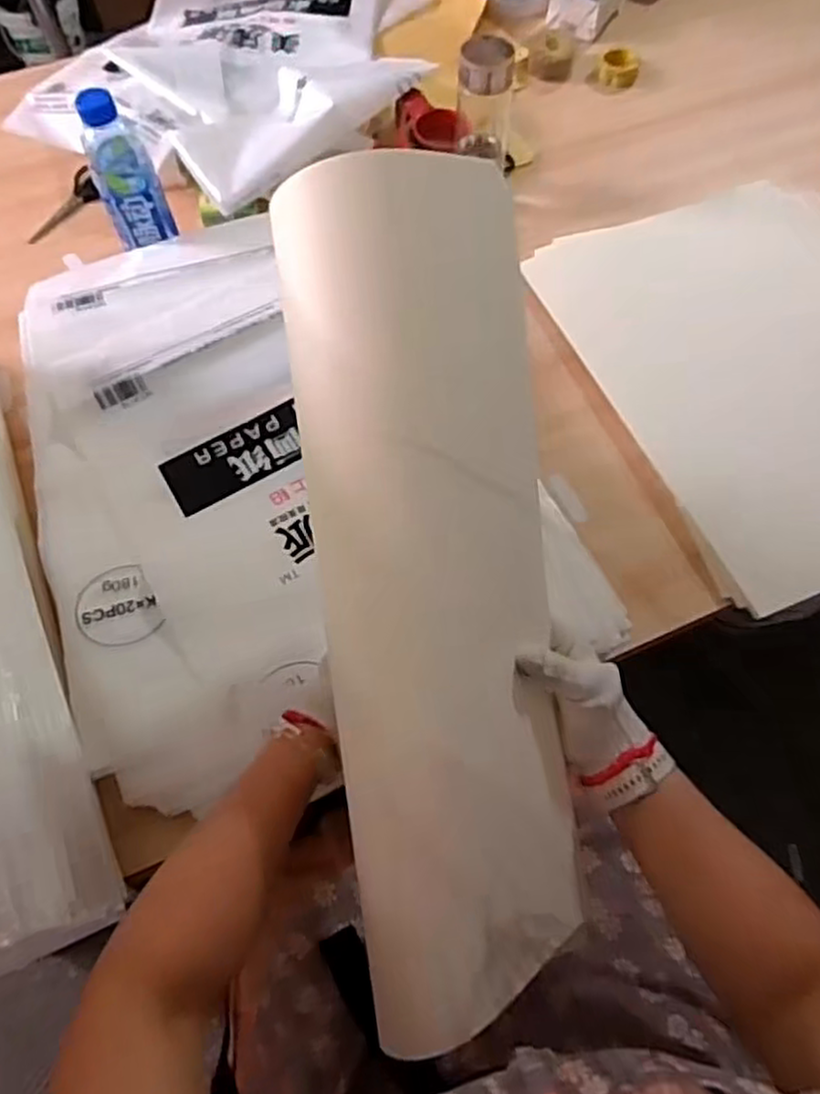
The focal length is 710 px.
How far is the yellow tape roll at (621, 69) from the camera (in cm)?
106.2
